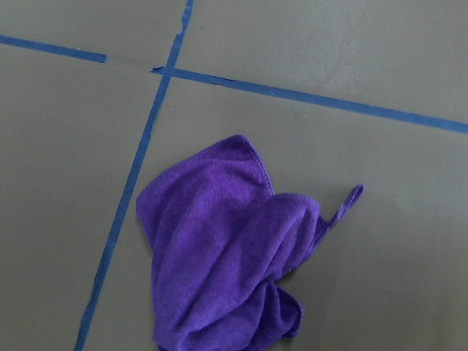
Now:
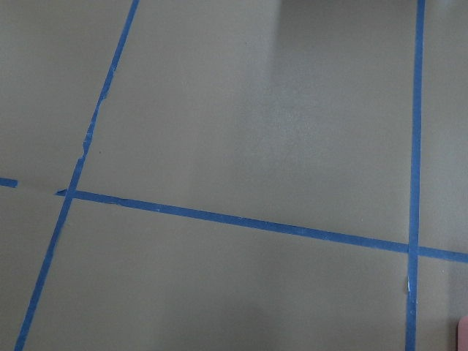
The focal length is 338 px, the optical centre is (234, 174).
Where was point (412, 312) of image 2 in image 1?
out of view
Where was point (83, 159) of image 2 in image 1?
[182, 34]
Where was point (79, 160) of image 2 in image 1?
[177, 36]
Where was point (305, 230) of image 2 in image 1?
[450, 125]
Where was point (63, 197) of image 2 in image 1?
[161, 75]
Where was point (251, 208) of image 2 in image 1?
[383, 97]
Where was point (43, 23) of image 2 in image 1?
out of view
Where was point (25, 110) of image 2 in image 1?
out of view
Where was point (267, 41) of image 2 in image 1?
out of view
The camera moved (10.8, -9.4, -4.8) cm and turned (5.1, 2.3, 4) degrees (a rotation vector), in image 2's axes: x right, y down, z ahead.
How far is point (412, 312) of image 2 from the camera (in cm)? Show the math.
In image 1: out of view, so can't triangulate
Estimated depth ≈ 34.3 cm
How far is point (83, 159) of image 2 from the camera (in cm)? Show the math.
In image 1: (182, 34)
Lens distortion: small
Without the rotation = (182, 34) rotated by (-5.1, -2.3, -4) degrees = (161, 71)
Parallax in y = 71 - 159 = -88 px
Pixels from centre = 71 - 174 = -103 px
Depth = (focal length × move down - pixels from centre × move ahead) / parallax = (338 × (-9.4) - (-103) × (-4.8)) / (-88) = (-3177.2 - 494.4) / (-88) = -3671.6 / (-88) = 41.7 cm
